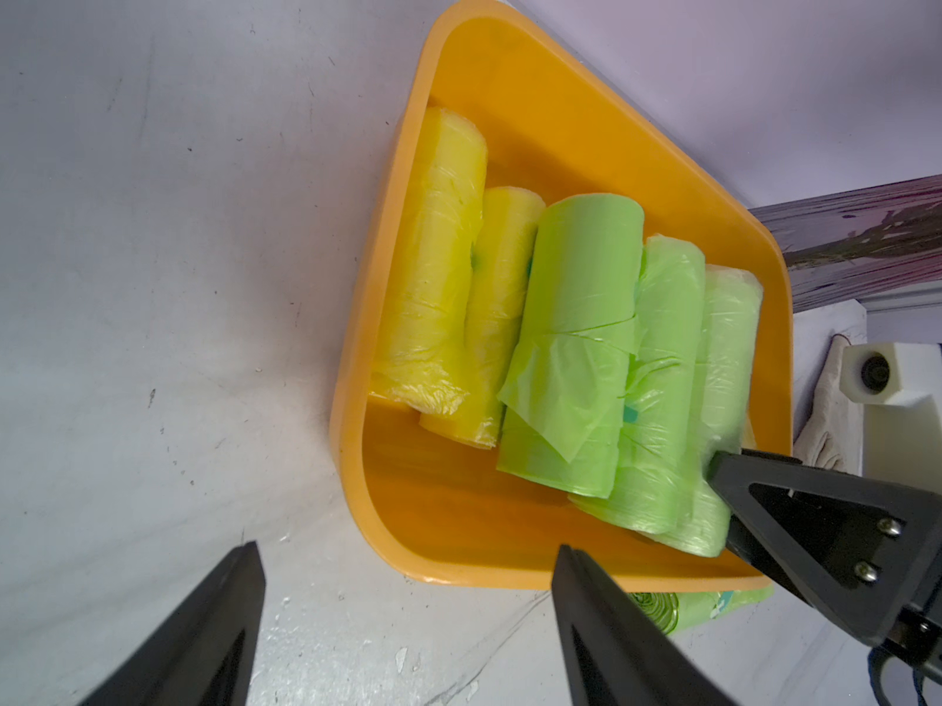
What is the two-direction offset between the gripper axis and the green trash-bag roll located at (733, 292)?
right by 17.0 cm, then up by 1.5 cm
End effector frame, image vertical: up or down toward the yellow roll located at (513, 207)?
up
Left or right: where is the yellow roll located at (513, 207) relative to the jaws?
right
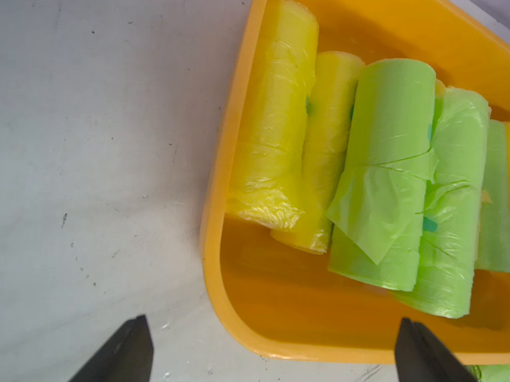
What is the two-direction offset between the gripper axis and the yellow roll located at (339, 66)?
right by 3.6 cm, then up by 3.3 cm
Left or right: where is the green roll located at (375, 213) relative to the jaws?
right
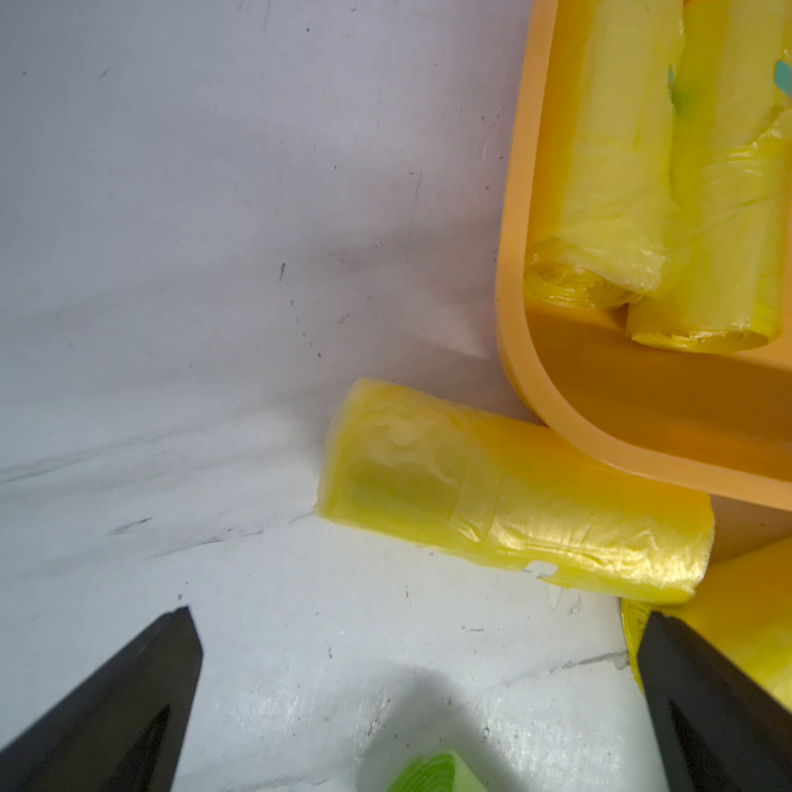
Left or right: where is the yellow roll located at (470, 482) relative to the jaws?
right
